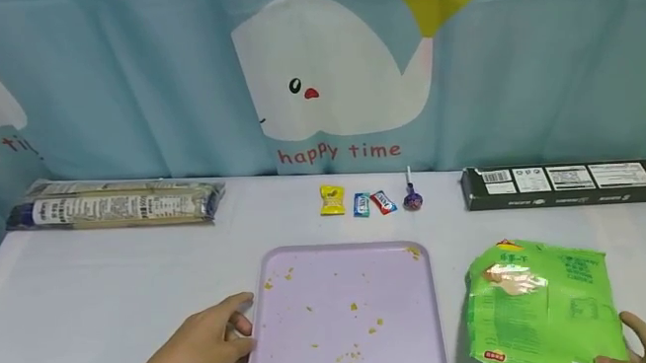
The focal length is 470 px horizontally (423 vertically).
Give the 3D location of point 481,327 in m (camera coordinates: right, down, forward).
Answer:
(0.163, 0.167, 0.452)

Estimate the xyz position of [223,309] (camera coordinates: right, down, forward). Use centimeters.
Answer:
(-10.5, 15.1, 49.6)

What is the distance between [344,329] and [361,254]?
0.121 metres

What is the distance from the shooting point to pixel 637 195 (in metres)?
0.615

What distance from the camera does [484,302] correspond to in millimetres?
492

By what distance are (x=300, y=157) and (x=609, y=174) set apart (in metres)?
0.443

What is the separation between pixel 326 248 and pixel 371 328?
0.145 meters

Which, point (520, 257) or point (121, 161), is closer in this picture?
point (520, 257)

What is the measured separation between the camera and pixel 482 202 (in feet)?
2.071

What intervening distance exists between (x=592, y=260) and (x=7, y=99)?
756mm

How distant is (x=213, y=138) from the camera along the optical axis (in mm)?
682

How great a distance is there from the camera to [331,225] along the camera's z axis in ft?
2.151

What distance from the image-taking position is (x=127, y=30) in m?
0.568

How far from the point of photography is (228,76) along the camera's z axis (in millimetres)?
584

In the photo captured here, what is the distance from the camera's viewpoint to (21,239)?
2.162ft

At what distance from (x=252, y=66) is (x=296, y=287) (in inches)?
11.48

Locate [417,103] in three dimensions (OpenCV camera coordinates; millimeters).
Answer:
(125, -113, 627)

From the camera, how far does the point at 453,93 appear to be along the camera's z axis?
60.9cm

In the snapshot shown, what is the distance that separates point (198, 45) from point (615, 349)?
0.569 m
